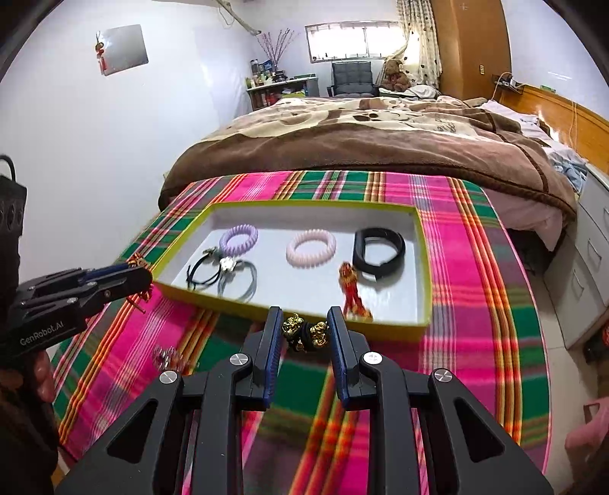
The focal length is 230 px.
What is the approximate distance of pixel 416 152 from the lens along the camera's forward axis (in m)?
0.595

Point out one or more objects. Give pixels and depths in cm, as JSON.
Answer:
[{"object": "brown blanket", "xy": [361, 141], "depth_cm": 67.7}, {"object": "plaid blanket", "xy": [475, 267], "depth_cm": 20.4}]

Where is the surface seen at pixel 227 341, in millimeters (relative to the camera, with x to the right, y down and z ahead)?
(-68, 78, 195)

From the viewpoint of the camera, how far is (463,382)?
5.09 inches

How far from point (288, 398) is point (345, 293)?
10.6 centimetres

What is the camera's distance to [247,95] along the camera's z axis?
2225mm

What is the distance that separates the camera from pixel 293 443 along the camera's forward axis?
12.5cm

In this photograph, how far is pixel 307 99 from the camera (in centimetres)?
160.2

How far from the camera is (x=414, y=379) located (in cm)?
6.9

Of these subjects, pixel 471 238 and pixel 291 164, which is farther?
pixel 291 164

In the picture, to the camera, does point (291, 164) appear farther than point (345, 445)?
Yes

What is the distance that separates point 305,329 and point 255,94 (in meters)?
2.956

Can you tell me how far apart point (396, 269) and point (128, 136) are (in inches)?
67.10

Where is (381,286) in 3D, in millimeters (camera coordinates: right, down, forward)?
(74, 29, 210)

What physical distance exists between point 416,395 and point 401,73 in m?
2.904

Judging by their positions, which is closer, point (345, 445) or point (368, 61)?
point (345, 445)

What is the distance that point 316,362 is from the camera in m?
0.170

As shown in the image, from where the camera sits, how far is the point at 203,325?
210mm
